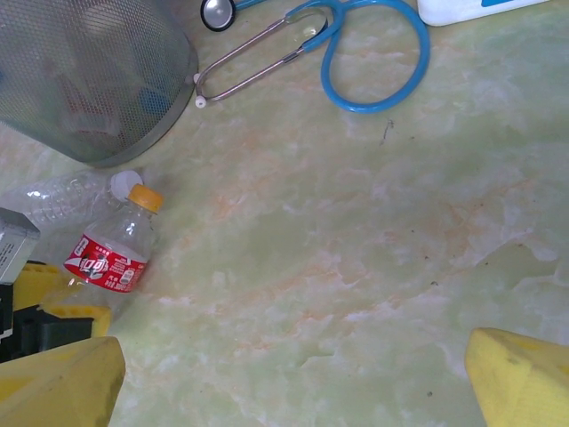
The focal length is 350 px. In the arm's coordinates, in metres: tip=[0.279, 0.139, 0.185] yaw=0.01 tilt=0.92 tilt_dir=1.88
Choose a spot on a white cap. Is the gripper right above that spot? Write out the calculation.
White cap: pixel (125, 180)
Going straight down, the gripper lands at: (385, 361)
Error right in the picture ≈ -0.241 m
Error up in the picture ≈ 0.184 m
Picture right, in the arm's axes = (cos(yaw), sin(yaw)) = (cos(0.01), sin(0.01)) = (1.000, 0.010)
Picture up, in the arm's axes = (-sin(yaw), cos(yaw)) = (-0.010, 1.000)
Move = error right × picture right + error up × picture up = -0.241 × (1.000, 0.010) + 0.184 × (-0.010, 1.000) = (-0.243, 0.182) m
Goal = tip + move = (0.279, 0.139) + (-0.243, 0.182) = (0.036, 0.321) m
Length of the move = √((-0.243)² + 0.182²) = 0.304 m
Lined up (within 0.02 m)? 0.304 ≥ 0.02, so no
